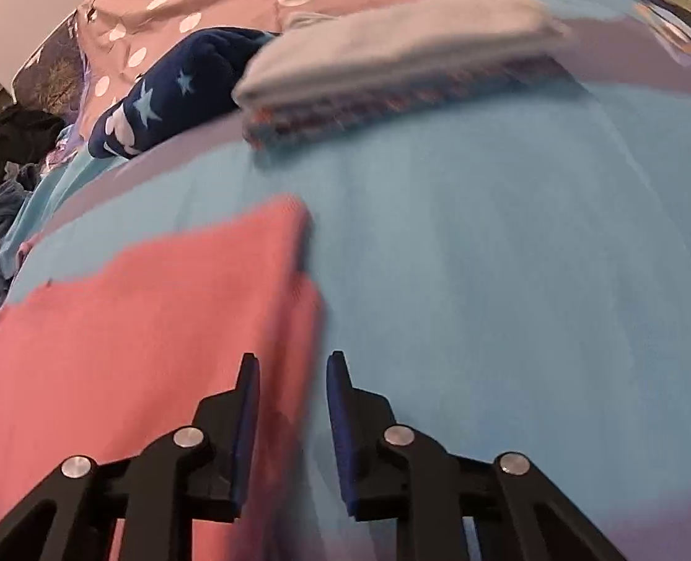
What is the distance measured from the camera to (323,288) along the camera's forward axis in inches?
6.68

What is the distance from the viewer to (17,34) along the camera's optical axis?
928mm

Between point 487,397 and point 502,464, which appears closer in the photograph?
point 502,464

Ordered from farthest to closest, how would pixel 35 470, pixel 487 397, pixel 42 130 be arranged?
pixel 42 130
pixel 35 470
pixel 487 397

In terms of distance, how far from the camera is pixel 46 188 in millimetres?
729

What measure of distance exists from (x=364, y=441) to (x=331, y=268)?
0.338 feet

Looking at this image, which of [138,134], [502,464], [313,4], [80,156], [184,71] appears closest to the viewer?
[502,464]

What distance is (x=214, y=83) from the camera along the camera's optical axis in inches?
12.81

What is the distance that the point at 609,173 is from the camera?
157 mm

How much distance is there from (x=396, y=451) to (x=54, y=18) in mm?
1748

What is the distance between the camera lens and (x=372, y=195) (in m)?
0.192

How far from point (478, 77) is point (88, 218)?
1.286 ft

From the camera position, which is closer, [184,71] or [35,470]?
[35,470]

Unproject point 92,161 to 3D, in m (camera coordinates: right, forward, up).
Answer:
(-0.493, 0.604, 0.236)

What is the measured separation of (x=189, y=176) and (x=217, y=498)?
273 millimetres

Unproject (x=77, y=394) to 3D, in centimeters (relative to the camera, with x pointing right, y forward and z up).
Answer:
(-15.0, 17.1, -6.7)

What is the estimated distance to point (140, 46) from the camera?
2.672 ft

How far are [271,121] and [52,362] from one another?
0.225m

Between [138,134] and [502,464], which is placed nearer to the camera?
[502,464]

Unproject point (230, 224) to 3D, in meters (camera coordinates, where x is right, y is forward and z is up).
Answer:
(-0.066, 0.211, 0.032)

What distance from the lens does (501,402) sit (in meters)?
0.119

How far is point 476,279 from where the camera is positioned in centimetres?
14.8

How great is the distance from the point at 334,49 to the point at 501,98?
113 millimetres
